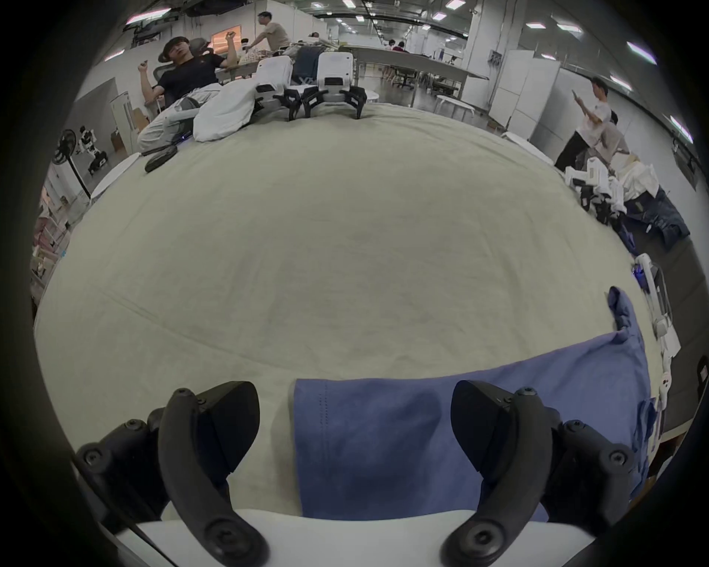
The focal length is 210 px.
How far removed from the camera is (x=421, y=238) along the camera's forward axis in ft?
0.61

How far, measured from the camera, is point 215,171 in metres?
0.24

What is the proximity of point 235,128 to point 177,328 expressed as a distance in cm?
44.5

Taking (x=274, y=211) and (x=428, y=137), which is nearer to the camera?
(x=274, y=211)

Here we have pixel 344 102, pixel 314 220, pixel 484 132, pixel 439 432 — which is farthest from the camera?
pixel 484 132

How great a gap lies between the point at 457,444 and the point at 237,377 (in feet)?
0.49

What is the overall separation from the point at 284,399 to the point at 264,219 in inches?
6.36

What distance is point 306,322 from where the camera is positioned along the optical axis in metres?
0.14

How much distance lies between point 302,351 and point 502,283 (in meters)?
0.18

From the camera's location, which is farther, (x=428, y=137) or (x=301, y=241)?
(x=428, y=137)

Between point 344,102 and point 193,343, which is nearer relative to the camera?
point 193,343

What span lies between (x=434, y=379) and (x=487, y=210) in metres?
0.22

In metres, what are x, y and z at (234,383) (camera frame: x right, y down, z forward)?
(-0.055, 0.046, 0.080)

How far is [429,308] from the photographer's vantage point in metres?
0.15

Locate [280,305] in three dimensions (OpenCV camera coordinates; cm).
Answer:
(-5.3, 1.6, 14.4)

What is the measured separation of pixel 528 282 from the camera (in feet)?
0.56

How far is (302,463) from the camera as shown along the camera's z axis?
0.09 meters

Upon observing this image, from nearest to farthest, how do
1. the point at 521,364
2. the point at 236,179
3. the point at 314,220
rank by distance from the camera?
1. the point at 521,364
2. the point at 314,220
3. the point at 236,179

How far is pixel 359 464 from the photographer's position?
0.09 m

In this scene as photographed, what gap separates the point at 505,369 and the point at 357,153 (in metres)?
0.32

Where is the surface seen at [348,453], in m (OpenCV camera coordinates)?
(-0.003, 0.098, 0.096)

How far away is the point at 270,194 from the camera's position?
0.21 metres

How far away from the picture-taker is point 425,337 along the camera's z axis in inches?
5.42
